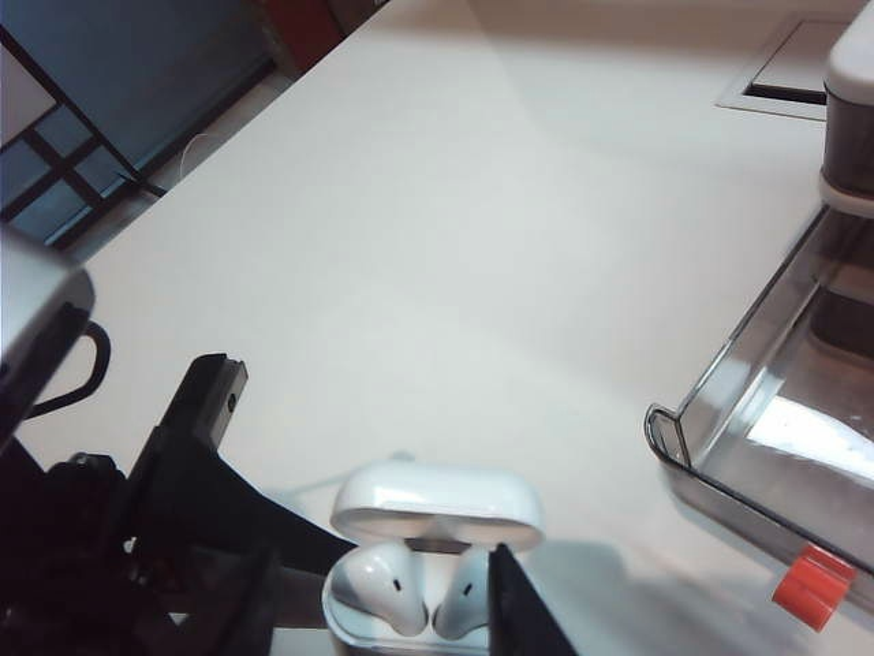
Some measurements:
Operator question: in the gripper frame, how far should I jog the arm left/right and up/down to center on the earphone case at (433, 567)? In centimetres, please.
0.6 centimetres right, 2.7 centimetres down
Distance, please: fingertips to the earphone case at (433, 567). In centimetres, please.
3.5 centimetres
